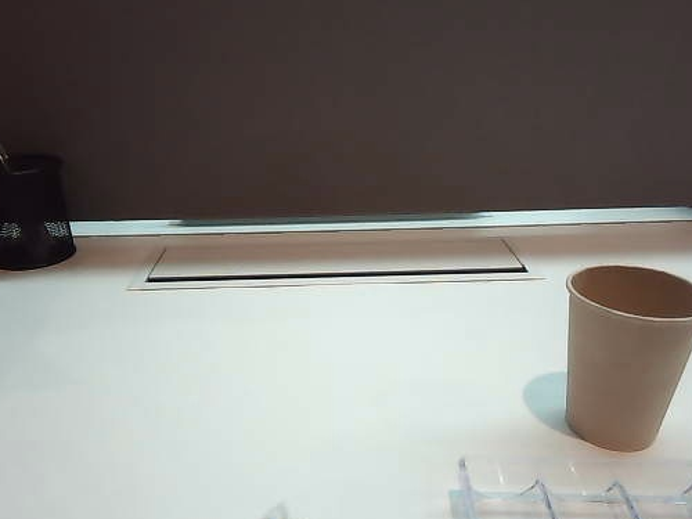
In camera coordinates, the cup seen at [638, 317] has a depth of 0.331 meters.
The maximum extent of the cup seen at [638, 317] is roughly 0.109 meters.
